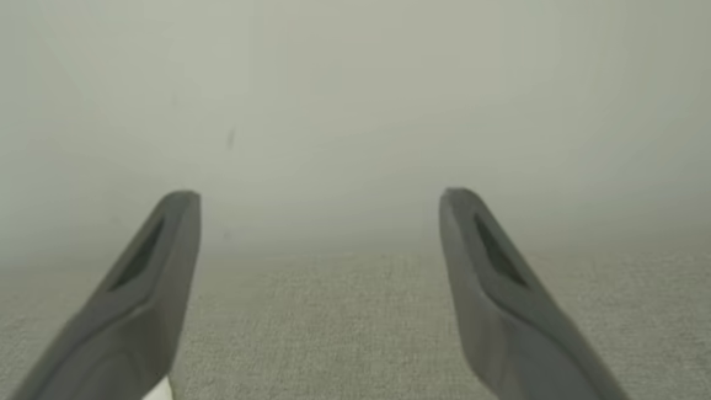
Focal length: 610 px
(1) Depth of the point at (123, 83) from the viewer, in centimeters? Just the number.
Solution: 39.2
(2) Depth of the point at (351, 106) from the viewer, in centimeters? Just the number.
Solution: 39.1
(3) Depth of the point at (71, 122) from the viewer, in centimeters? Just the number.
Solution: 41.7
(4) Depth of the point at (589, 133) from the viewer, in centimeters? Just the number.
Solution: 39.2
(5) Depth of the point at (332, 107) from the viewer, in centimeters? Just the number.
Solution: 39.3
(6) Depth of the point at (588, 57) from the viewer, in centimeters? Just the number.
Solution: 35.9
